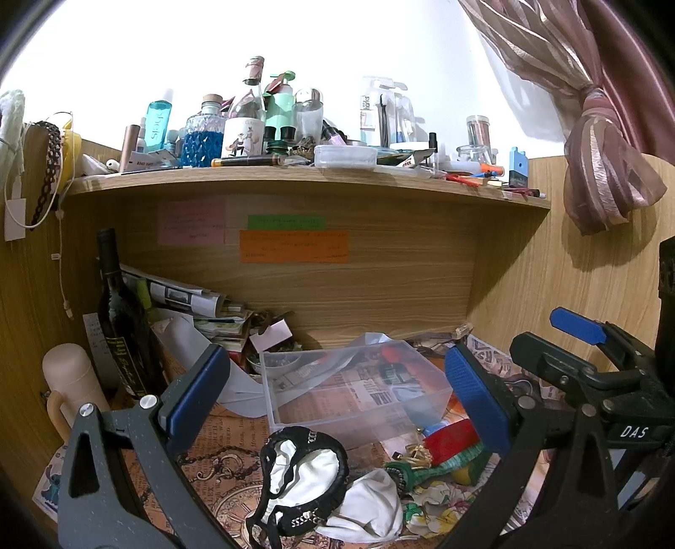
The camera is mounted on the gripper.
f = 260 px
Operator: Locate an orange note with one point.
Robot: [294, 246]
Operator: Can you tell how far point [249, 327] is from the camera?
Robot: 44.5 cm.
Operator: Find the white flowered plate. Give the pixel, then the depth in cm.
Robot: No white flowered plate in view.
Operator: I want the one farther from the camera, point [311, 91] or point [211, 103].
Robot: Point [311, 91].
Operator: Please tell me the depth of the black-trimmed garment as seen from the camera.
Robot: 18.6 cm.
